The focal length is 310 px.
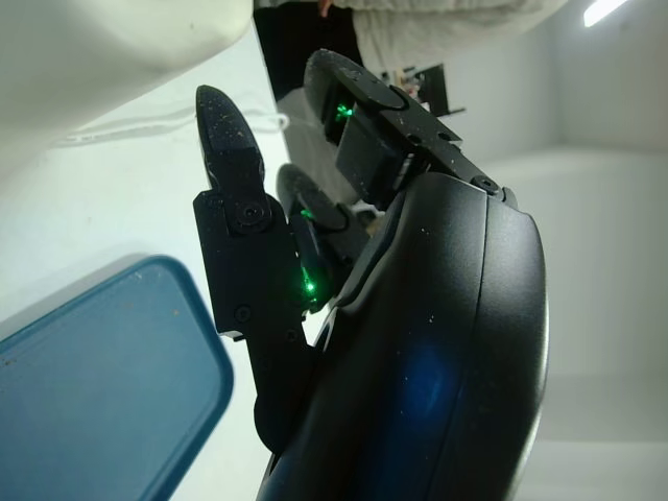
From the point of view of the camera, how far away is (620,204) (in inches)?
105.92

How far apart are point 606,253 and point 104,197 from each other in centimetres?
371.9

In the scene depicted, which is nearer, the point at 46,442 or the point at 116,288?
the point at 46,442

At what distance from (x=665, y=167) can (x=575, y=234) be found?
33.54 inches

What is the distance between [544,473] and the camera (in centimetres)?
279.9

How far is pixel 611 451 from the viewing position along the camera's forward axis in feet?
8.710

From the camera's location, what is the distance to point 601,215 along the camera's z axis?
2744 mm

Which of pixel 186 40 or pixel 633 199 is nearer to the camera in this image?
pixel 186 40

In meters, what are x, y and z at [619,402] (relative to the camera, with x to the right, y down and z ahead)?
(2.732, 1.449, 2.795)

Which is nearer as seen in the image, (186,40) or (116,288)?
(186,40)

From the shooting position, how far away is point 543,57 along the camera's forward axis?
2.858m

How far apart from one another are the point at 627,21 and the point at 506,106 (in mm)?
1039

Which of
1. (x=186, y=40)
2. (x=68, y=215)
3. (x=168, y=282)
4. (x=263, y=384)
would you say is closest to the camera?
(x=263, y=384)

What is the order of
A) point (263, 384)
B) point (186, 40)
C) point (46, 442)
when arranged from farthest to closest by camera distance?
point (46, 442) → point (186, 40) → point (263, 384)

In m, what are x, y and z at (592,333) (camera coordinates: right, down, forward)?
(2.537, 0.833, 2.908)

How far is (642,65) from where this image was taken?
2410 mm

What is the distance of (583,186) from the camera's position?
9.053ft

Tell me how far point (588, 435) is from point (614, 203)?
6.902ft

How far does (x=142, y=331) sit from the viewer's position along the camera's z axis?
241mm

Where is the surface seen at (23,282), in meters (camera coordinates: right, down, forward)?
(-0.172, 0.022, 0.177)

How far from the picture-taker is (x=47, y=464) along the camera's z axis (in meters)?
0.172

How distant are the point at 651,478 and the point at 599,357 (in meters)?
1.043

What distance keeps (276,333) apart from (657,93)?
3.755m
